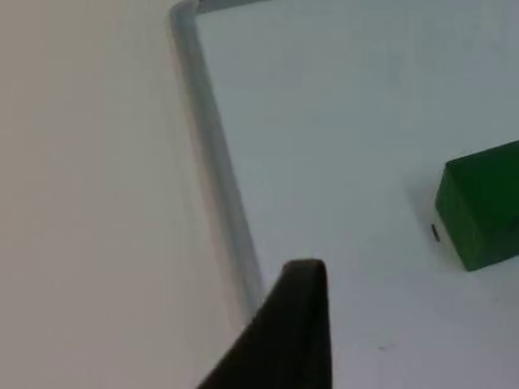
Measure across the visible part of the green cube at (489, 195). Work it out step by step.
Physical span ~ 6.5 cm
Edges: (475, 153), (510, 258)
Span in pixels = sqrt((510 - 475)**2 + (258 - 153)**2) = 111 px
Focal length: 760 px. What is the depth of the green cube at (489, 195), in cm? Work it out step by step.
Depth = focal length * physical span / span in pixels = 760 * 6.5 / 111 = 44.5 cm
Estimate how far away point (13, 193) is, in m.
0.460
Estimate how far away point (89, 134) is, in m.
0.491
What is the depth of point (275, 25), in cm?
55.7
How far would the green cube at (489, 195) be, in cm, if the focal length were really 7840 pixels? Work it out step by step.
Depth = focal length * physical span / span in pixels = 7840 * 6.5 / 111 = 459.1 cm
